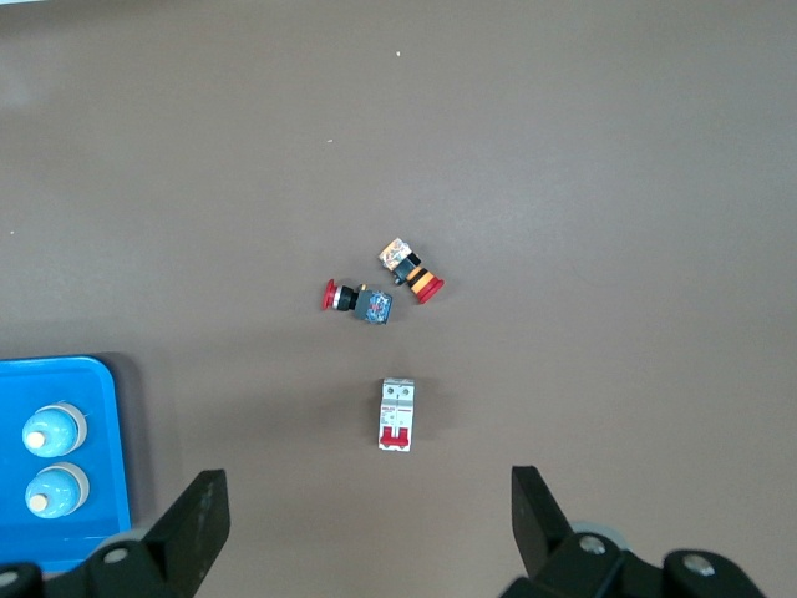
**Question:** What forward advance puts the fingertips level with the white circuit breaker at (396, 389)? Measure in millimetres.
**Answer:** About 376 millimetres

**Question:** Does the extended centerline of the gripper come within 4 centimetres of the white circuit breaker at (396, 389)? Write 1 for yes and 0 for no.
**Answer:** 0

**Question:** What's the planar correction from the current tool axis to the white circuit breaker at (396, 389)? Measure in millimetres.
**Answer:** Right 9 millimetres, down 84 millimetres

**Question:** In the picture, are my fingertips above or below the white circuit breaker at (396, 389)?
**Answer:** Below

